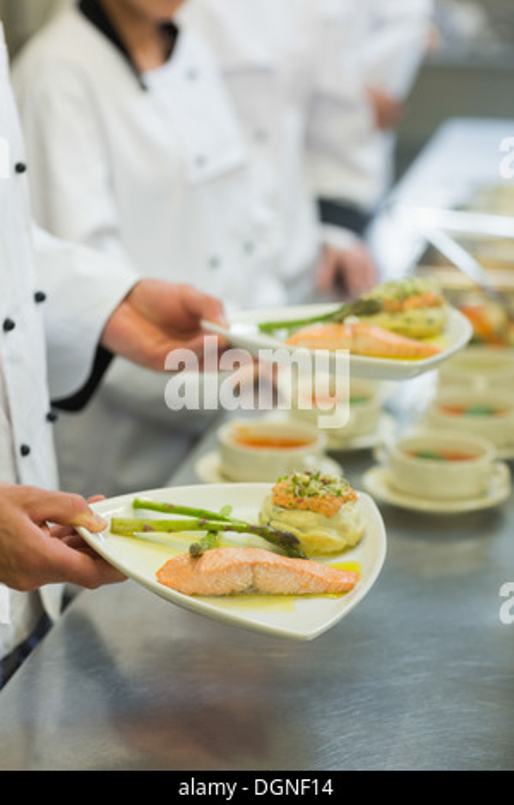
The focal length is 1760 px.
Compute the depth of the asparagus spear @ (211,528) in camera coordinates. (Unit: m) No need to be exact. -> 1.58
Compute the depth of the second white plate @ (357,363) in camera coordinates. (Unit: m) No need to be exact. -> 1.77
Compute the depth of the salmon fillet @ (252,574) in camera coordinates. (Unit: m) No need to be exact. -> 1.51
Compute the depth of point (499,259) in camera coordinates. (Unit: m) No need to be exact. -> 2.54
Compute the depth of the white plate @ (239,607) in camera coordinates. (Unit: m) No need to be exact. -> 1.50
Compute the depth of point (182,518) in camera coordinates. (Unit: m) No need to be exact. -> 1.63
